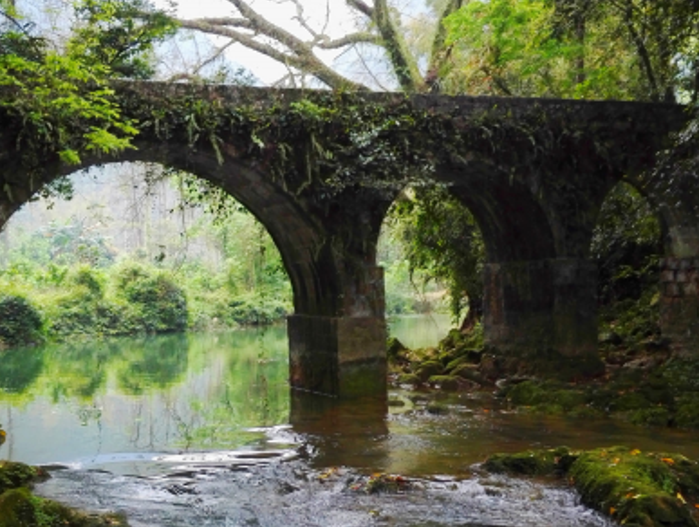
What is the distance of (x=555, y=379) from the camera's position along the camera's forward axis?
477 inches

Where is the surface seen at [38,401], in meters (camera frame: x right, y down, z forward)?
(-4.62, 2.06, 12.67)

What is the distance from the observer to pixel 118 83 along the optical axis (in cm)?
960

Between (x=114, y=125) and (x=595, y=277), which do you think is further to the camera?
(x=595, y=277)

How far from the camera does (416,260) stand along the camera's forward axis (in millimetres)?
16592

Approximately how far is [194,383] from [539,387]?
20.2 feet

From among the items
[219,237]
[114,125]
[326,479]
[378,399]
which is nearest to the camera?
[326,479]

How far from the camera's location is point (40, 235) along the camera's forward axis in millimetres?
42140

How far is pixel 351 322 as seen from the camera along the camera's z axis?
36.8 feet

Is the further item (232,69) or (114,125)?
(232,69)

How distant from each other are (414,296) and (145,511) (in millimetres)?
33848

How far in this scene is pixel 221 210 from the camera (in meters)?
12.1

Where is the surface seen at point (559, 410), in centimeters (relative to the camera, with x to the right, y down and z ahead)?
(248, 176, 1049)

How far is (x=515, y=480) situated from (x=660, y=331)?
7.51 m

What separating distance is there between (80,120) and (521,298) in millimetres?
6758

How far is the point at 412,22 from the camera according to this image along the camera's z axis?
24.4m

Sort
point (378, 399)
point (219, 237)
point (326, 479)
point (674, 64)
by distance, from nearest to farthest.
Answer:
point (326, 479), point (378, 399), point (674, 64), point (219, 237)

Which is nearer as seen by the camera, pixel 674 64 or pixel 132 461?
pixel 132 461

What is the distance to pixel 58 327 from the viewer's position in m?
25.0

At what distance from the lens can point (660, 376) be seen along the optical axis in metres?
11.4

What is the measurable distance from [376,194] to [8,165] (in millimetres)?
4360

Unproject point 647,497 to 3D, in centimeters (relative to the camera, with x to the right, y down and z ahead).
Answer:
(179, 141, 533)

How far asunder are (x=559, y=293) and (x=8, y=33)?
7.80 metres
